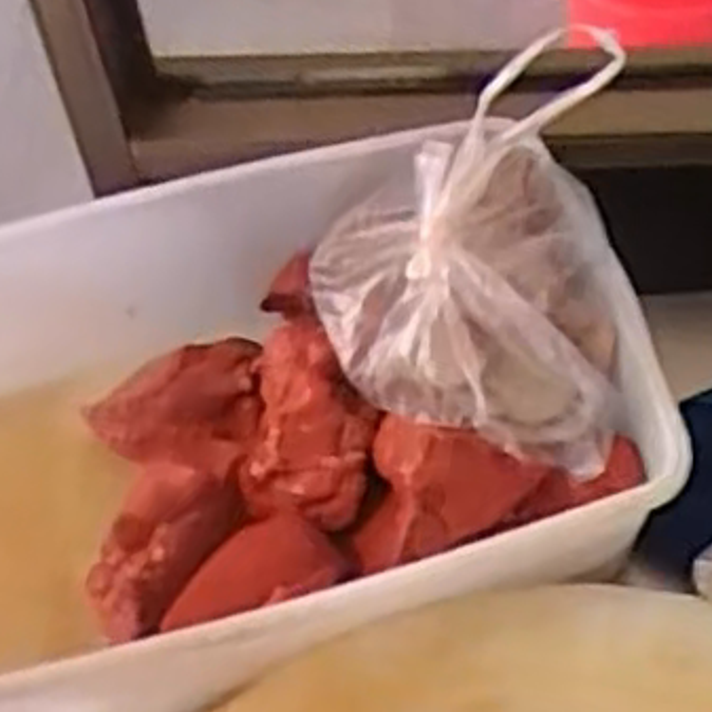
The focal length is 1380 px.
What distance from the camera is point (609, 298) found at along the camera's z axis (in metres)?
0.691

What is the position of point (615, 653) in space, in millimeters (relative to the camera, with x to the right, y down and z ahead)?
(118, 134, 628)

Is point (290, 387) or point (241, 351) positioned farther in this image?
point (241, 351)

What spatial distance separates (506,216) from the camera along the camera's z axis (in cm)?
71.0

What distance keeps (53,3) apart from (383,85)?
7.59 inches

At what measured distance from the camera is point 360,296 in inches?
28.48

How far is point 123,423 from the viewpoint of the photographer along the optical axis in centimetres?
77.8

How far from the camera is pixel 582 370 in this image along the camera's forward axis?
66.4 centimetres

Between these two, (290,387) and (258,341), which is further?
(258,341)

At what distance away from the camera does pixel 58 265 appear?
779 mm

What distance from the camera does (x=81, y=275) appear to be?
78.6 cm

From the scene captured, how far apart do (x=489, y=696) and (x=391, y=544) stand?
97mm

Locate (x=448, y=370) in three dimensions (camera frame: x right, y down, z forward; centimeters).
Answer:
(4.6, 0.7, 68.2)

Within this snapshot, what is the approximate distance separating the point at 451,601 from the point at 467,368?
111 millimetres

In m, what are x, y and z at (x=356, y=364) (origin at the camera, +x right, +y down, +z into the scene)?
(0.000, 0.004, 0.724)

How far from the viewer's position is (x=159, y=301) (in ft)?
2.637

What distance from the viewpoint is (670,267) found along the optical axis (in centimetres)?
84.9

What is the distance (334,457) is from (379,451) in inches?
0.91

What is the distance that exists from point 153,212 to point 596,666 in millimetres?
339

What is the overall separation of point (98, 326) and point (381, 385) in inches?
7.49
